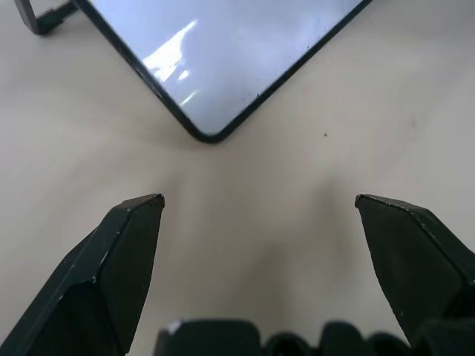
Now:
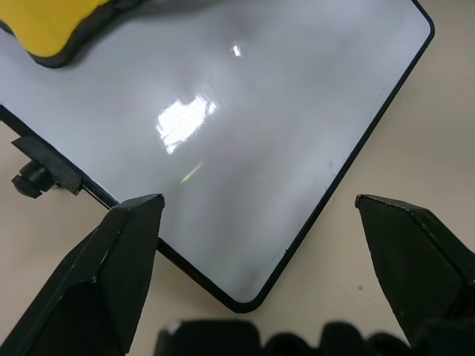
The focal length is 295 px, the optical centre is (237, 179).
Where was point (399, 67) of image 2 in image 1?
out of view
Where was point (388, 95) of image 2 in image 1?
out of view
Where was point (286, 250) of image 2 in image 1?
[257, 98]
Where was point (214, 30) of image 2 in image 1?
out of view
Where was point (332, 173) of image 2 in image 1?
[316, 38]
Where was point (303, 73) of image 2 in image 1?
out of view
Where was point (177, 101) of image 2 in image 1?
out of view
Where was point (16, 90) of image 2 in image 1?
out of view
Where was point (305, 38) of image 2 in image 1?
out of view
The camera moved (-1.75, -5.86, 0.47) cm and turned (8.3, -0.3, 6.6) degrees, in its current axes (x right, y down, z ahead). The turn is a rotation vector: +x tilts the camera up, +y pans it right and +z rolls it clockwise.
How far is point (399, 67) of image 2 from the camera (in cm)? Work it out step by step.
In image 1: out of view, so can't triangulate
Estimated depth ≈ 21.1 cm
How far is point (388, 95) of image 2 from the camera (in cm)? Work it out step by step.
In image 1: out of view, so can't triangulate
Estimated depth ≈ 20.2 cm
